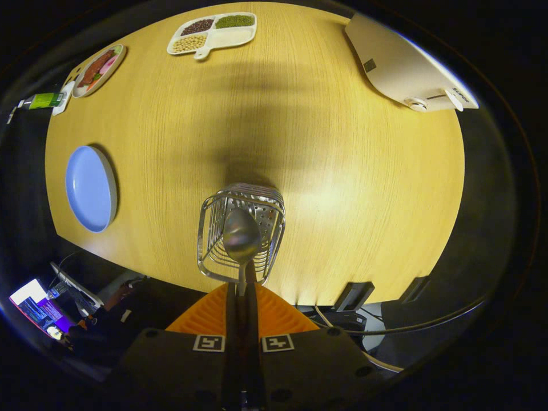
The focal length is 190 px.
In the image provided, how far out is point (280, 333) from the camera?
0.232 feet

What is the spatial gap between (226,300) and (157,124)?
0.293 meters

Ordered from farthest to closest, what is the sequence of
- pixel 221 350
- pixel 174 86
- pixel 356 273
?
pixel 356 273
pixel 174 86
pixel 221 350

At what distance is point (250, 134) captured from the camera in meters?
0.227

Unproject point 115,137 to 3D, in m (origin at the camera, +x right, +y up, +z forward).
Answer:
(-0.286, 0.155, 0.232)

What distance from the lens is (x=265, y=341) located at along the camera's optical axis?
2.33 inches

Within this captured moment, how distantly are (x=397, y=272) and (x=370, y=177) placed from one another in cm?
21.9

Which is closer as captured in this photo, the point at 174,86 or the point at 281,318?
the point at 281,318

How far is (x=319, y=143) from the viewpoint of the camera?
225mm

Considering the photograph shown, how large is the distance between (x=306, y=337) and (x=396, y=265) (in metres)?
0.310

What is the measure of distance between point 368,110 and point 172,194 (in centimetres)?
32.6

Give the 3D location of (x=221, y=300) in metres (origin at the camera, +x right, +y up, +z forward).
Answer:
(-0.032, -0.070, 0.103)

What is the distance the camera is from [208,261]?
0.293m

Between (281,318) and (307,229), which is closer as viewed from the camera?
(281,318)

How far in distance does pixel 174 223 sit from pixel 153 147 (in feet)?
0.489

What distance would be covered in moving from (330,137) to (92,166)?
43.9cm

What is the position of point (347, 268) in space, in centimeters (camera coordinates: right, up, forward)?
(12.8, -11.7, 28.2)

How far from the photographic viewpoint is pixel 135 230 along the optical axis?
287mm

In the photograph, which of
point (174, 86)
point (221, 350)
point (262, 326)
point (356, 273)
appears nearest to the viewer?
point (221, 350)

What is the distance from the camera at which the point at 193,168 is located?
0.806 feet

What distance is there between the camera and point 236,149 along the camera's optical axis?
0.771 feet

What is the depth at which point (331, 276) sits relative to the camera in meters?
0.289
